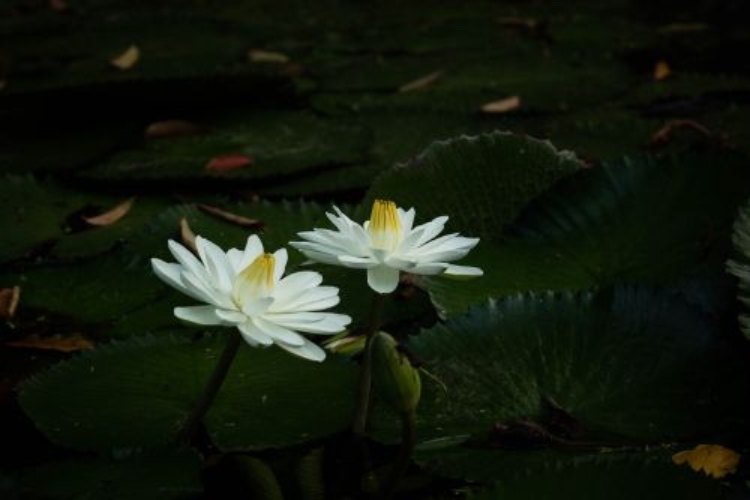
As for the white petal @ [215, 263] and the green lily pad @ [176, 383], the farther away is the green lily pad.
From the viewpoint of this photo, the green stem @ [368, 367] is 1.030 m away.
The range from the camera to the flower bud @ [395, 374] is 0.902 m.
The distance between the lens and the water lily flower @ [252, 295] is 0.940 m.
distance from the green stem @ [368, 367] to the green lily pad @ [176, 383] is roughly 0.201 m
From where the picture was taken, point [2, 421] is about 1.198 m away.
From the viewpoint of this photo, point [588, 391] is 1.110 m away.
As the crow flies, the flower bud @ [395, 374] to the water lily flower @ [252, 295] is 0.115 m.
